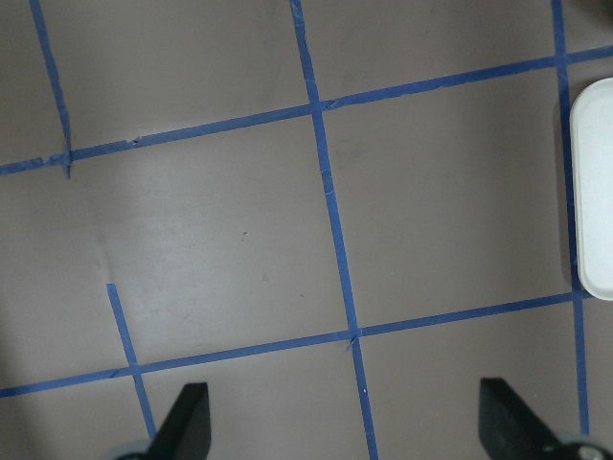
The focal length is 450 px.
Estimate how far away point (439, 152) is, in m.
0.44
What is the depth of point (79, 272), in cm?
47.2
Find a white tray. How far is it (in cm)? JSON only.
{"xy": [592, 107], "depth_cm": 43.0}
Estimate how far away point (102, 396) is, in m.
0.50
